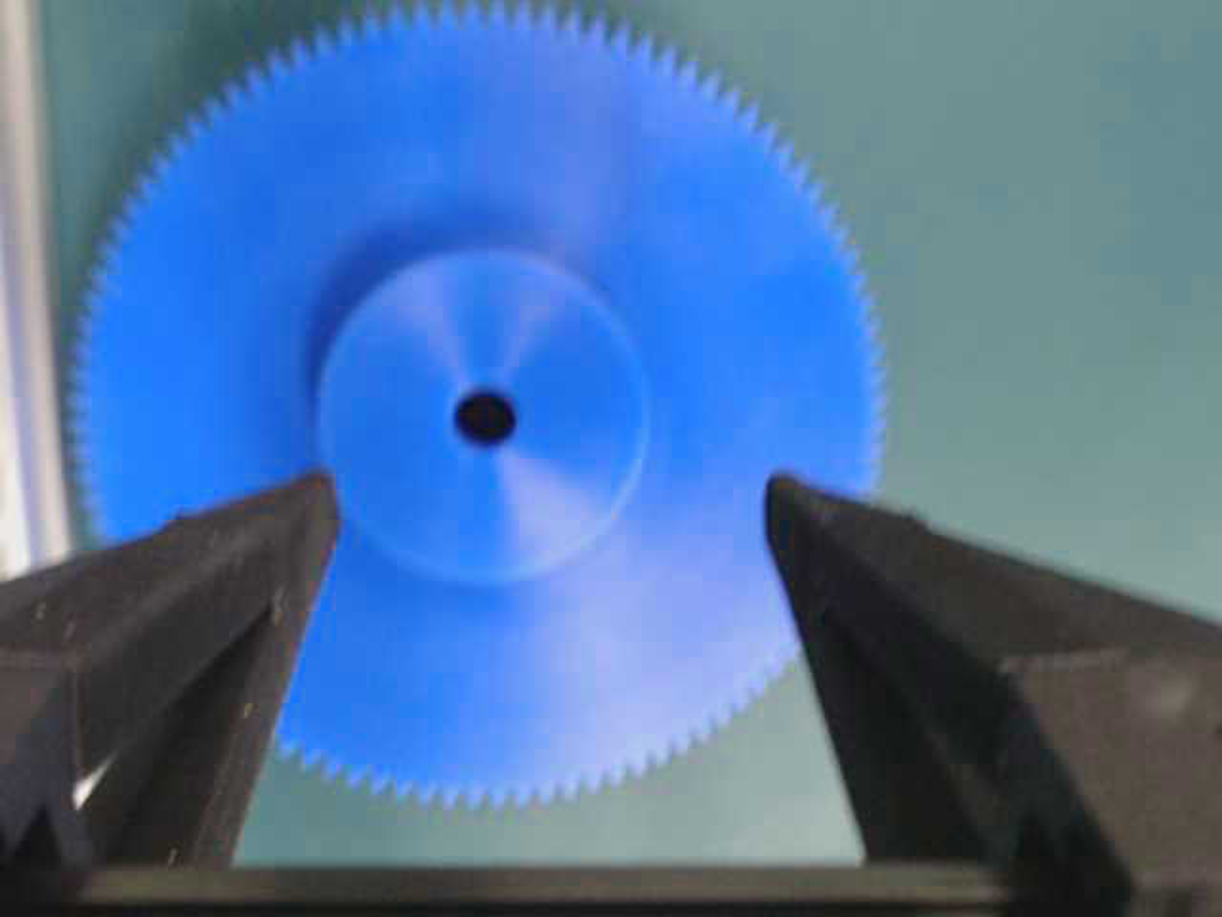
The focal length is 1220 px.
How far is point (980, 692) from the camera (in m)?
0.10
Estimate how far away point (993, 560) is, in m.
0.12
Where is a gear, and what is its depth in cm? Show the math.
Location: (485, 266)
Edge pixels: (229, 94), (752, 698)
Size in pixels = √((752 - 229)² + (698 - 94)²) = 799 px
True size ≈ 14.8 cm
Distance from the camera = focal length · true size / size in pixels = 1220 · 14.8 / 799 = 22.6 cm
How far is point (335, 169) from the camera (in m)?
0.22
